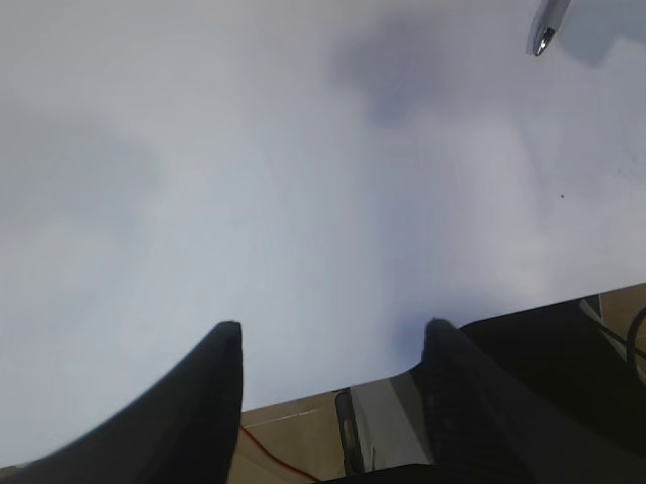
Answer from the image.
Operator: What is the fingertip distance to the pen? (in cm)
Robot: 28.1 cm
